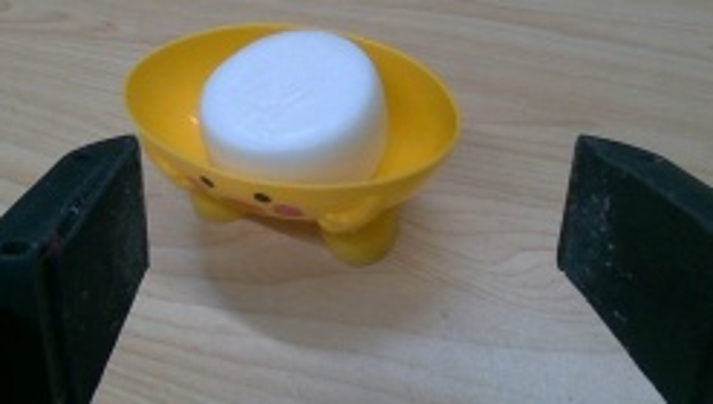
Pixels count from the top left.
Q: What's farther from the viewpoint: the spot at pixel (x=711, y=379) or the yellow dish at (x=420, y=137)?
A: Between the spot at pixel (x=711, y=379) and the yellow dish at (x=420, y=137), the one lying at greater depth is the yellow dish at (x=420, y=137).
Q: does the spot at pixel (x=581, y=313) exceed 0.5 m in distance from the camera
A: Nope.
